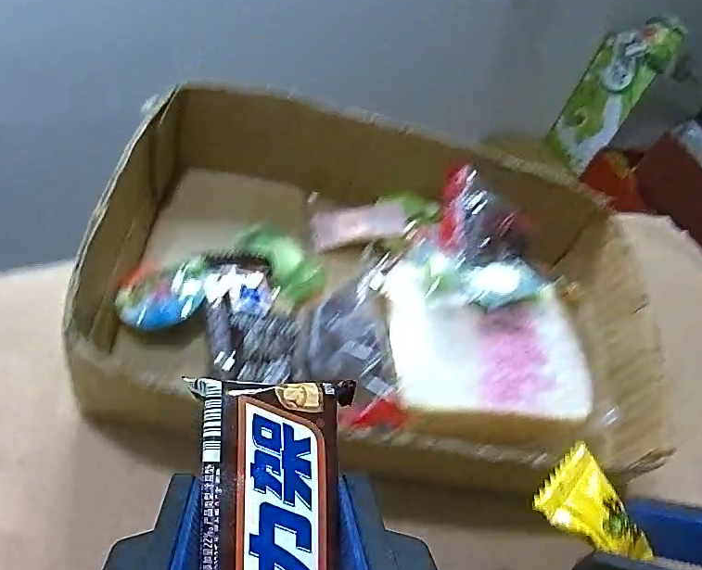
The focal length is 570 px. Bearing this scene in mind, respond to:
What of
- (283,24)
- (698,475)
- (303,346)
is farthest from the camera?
(283,24)

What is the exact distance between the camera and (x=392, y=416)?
206 mm

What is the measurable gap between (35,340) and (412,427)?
171 mm

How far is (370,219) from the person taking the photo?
306 mm

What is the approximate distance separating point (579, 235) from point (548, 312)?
0.09 m

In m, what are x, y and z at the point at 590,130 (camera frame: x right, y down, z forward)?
(0.404, -0.263, 0.872)

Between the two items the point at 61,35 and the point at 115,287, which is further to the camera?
the point at 61,35

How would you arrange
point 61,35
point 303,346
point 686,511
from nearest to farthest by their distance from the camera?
1. point 686,511
2. point 303,346
3. point 61,35

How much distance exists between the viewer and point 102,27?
52.9 centimetres

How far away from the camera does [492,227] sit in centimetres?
28.1

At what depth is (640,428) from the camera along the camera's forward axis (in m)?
0.24

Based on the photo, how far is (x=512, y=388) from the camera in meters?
0.24

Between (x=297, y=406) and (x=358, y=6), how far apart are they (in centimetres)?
63.2

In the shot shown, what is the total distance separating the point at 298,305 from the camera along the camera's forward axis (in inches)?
10.80

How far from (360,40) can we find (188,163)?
45.3 centimetres

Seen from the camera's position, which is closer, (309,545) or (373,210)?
(309,545)

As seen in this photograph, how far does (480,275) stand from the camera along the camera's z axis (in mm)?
272

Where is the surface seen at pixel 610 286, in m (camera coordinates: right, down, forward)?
(0.148, -0.002, 0.299)

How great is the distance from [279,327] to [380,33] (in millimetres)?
563

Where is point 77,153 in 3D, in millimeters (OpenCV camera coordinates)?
(-339, -174, 647)

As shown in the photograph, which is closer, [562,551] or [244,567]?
[244,567]

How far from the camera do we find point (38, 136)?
23.61 inches

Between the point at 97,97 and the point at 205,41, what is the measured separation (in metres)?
0.14
